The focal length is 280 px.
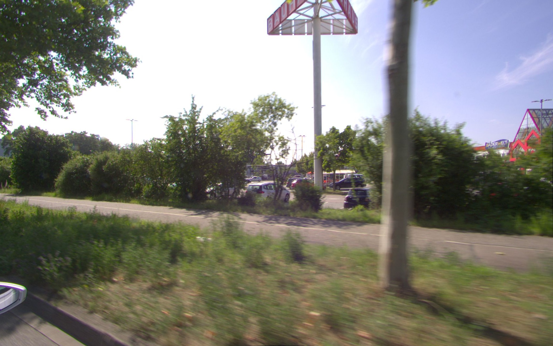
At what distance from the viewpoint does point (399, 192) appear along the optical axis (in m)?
3.04

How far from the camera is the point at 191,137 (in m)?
16.1

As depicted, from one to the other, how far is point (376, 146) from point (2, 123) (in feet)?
87.4

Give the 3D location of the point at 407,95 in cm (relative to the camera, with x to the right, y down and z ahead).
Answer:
(136, -83, 293)

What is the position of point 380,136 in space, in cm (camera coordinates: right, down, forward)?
(361, -138, 981)

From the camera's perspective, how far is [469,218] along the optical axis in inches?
335

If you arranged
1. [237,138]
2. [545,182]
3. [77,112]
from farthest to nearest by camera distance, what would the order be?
1. [77,112]
2. [237,138]
3. [545,182]

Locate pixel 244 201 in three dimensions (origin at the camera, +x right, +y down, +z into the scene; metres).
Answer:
(-1.58, 1.12, 13.86)

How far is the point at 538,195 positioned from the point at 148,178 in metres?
19.6

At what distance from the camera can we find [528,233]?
715cm

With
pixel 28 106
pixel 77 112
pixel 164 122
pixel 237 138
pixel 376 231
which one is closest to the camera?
pixel 376 231

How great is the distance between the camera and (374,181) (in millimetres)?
10045

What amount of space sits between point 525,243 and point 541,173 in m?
3.69

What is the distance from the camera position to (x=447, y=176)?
29.4 feet

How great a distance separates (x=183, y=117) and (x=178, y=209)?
589 cm

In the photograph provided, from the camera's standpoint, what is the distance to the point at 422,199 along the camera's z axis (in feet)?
30.9

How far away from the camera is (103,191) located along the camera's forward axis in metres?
20.7

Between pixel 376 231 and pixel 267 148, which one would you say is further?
pixel 267 148

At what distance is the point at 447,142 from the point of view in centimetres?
902

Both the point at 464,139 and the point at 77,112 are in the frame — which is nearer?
the point at 464,139

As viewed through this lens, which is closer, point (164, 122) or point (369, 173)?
point (369, 173)

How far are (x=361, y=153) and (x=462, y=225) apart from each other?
12.7ft

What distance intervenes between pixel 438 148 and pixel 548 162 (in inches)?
114
